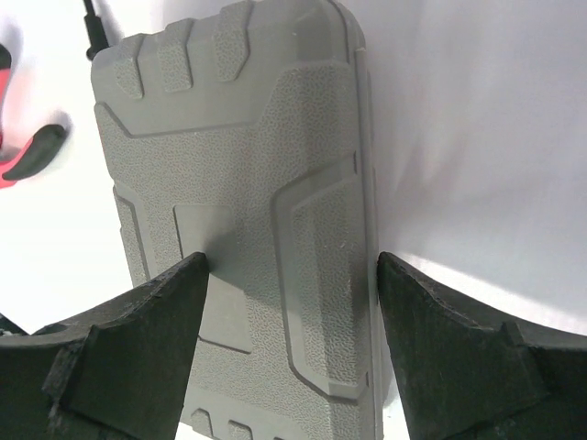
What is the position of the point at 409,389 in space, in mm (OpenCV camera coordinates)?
(35, 53, 110)

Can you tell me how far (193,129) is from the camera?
13.9 cm

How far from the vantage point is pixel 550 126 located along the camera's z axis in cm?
12.3

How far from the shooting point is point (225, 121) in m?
0.131

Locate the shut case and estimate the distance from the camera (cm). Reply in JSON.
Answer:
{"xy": [266, 183], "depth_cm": 13.0}

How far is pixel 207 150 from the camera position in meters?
0.138

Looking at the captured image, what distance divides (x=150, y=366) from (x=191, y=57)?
0.104 meters

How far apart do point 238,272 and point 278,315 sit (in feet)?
0.079

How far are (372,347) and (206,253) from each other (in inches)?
3.10

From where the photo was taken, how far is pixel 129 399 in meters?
0.078

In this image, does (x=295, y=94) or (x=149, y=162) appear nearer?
(x=295, y=94)

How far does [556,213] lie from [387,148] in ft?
0.218

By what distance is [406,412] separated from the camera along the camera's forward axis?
11.3 centimetres

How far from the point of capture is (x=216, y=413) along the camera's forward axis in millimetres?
174

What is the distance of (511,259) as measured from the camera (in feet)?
0.460

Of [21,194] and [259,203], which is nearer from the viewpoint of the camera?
[259,203]

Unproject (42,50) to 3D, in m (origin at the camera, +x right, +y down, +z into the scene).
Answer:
(-0.170, -0.113, 0.238)

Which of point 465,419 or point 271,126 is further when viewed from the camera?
point 271,126
